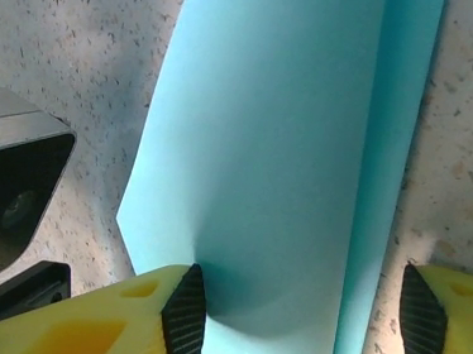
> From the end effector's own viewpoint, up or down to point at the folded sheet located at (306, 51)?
up
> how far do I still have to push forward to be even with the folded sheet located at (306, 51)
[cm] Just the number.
1.5
